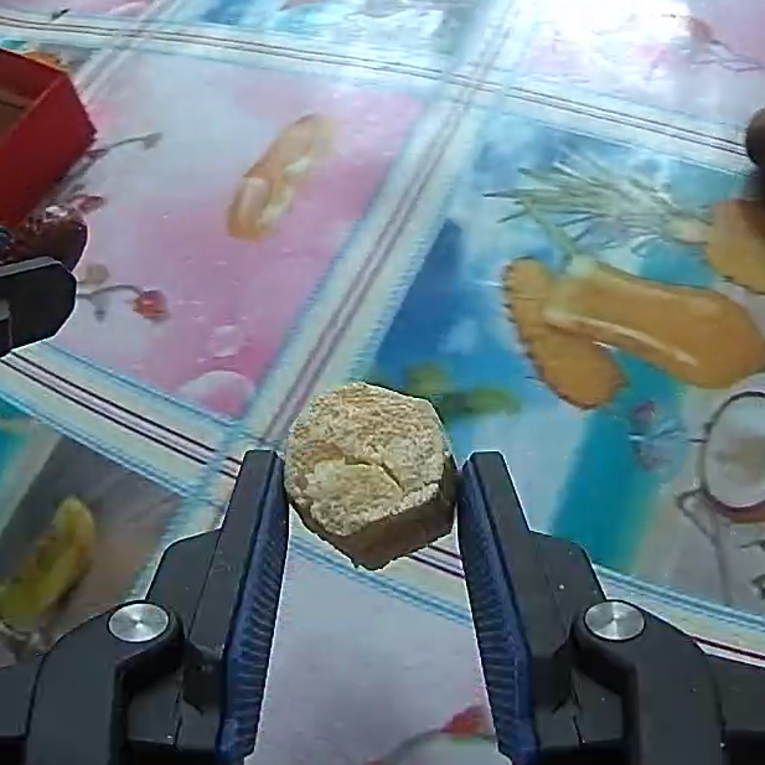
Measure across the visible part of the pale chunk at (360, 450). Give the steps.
Actual size ≈ 3.0 cm
Edge pixels: (331, 389), (409, 553)
Apparent size = √((409 − 331)² + (553 − 389)²) = 182 px
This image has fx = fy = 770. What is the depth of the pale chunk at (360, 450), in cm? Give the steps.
Distance from the camera = focal length × actual size ÷ apparent size = 770 × 3.0 ÷ 182 = 12.7 cm
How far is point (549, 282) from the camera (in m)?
0.196
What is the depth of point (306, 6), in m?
0.289
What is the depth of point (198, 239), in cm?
22.4
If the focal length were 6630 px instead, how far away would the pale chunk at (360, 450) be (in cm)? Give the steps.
Distance from the camera = focal length × actual size ÷ apparent size = 6630 × 3.0 ÷ 182 = 109.3 cm
